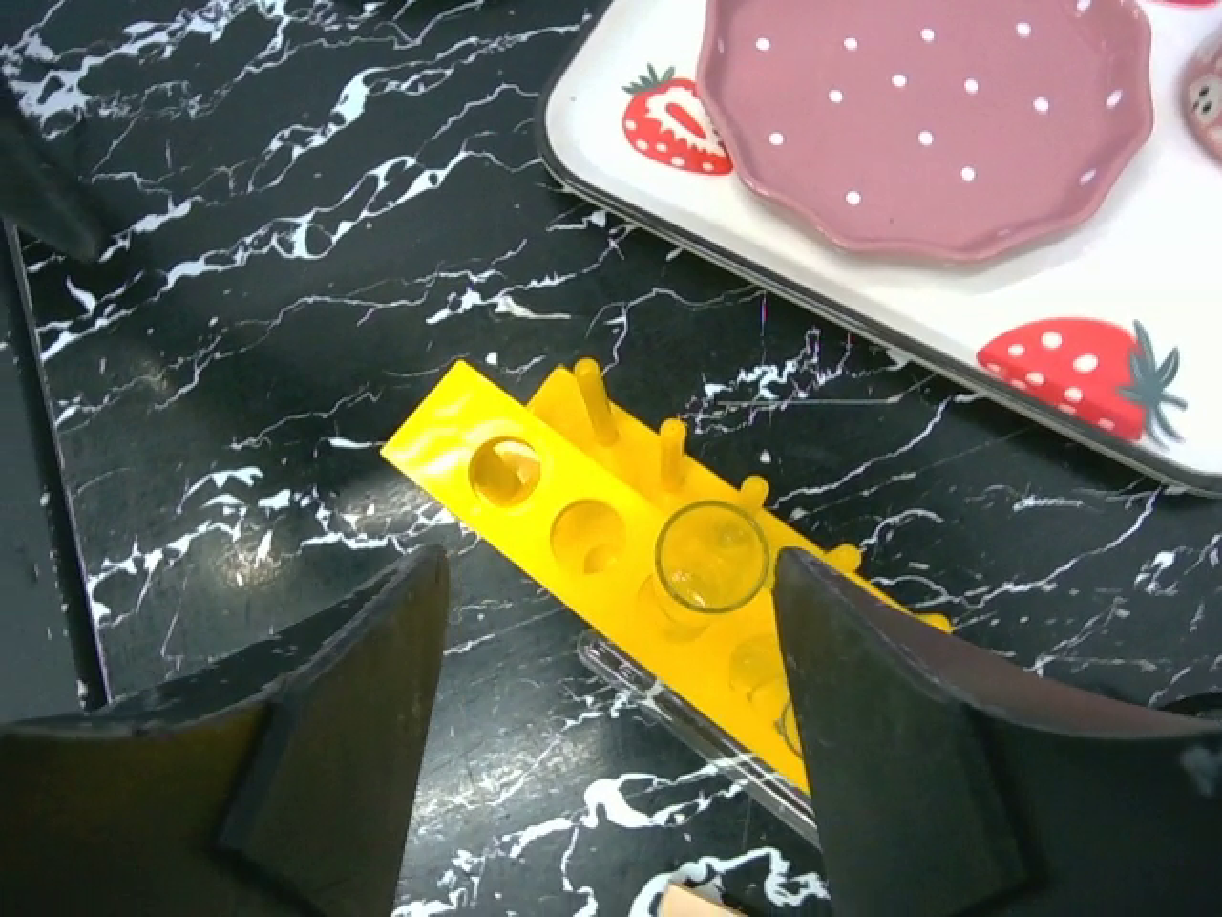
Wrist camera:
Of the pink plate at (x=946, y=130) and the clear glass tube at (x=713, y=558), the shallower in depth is the clear glass tube.
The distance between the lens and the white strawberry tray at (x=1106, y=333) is 12.4 in.
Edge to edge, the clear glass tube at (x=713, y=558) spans 1.4 in.
